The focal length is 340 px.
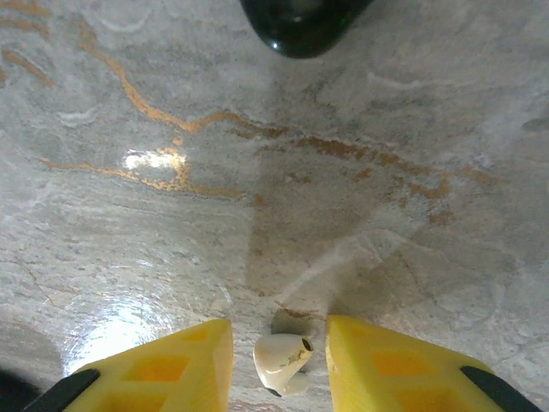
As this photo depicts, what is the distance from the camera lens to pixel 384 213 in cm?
7.0

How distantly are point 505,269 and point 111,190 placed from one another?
90 mm

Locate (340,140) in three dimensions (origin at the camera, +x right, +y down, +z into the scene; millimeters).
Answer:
(12, -12, 61)

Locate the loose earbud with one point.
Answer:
[283, 359]

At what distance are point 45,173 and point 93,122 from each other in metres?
0.020

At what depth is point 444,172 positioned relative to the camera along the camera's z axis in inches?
2.48

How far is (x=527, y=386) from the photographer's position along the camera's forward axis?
0.338ft

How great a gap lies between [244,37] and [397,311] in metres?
0.075

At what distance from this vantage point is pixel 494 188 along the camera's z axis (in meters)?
0.064

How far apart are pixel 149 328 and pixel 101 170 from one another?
0.058 m

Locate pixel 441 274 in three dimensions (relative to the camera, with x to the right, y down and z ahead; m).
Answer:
(0.039, 0.016, 0.078)

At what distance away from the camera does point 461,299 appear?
8.3cm

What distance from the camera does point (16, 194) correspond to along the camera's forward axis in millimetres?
77

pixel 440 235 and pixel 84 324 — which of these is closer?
pixel 440 235

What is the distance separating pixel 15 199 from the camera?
0.258 ft

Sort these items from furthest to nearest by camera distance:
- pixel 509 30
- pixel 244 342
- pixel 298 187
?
pixel 244 342, pixel 298 187, pixel 509 30

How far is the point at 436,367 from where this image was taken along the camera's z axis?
0.208 feet

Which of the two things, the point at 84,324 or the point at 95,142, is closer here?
the point at 95,142
